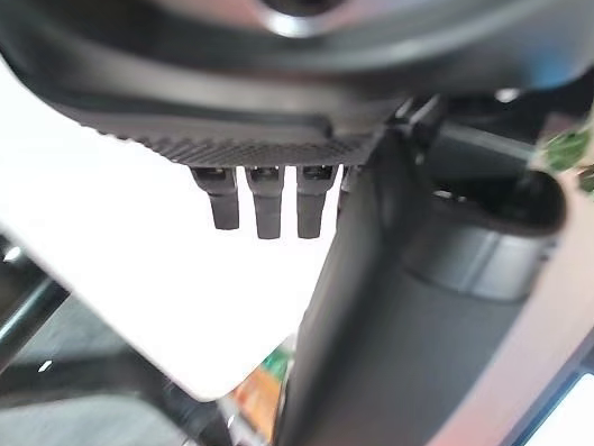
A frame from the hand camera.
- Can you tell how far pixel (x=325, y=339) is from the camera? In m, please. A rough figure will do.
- 0.08 m.
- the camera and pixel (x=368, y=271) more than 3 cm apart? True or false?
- True.
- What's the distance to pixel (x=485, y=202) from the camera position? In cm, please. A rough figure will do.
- 6 cm.
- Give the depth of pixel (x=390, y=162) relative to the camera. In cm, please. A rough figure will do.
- 6 cm.
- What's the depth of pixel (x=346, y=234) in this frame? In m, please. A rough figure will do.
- 0.07 m.
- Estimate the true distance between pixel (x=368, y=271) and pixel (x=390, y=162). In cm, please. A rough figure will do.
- 2 cm.
